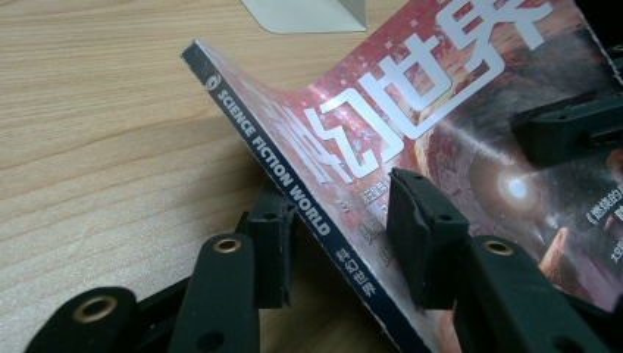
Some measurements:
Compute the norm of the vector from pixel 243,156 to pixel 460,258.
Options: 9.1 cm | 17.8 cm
9.1 cm

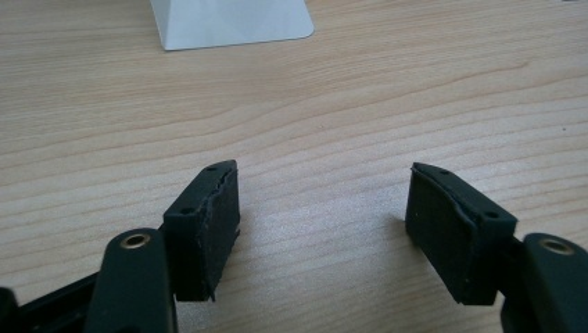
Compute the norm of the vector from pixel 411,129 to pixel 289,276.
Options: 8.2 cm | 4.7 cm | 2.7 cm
8.2 cm

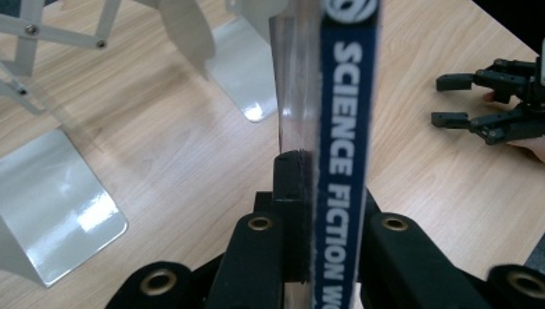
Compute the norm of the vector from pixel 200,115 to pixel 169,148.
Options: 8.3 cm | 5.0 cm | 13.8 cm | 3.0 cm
5.0 cm

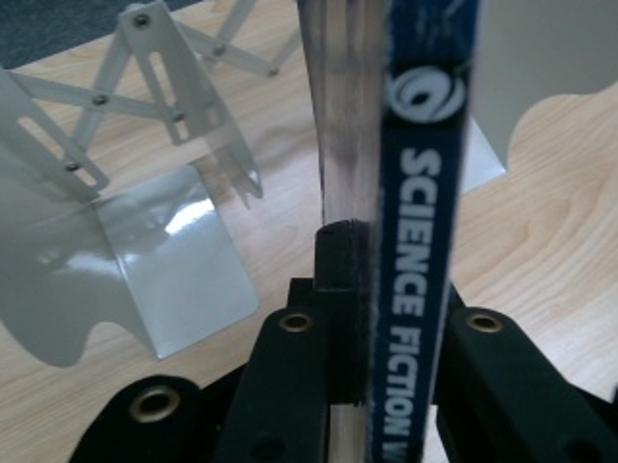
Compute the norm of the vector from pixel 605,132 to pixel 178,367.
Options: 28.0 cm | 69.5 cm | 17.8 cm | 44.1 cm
44.1 cm

